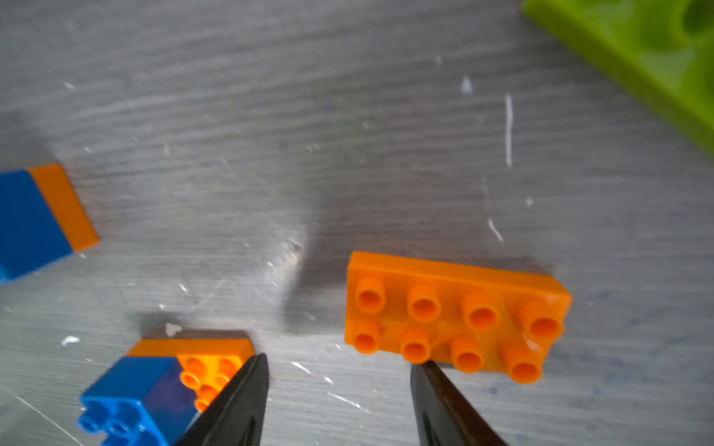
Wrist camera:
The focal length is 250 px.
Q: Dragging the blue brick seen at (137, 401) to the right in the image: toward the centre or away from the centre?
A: Toward the centre.
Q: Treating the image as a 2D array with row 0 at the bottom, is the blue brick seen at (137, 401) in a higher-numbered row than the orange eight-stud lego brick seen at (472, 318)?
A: No.
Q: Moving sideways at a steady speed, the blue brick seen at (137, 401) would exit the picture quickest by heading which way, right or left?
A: Left.
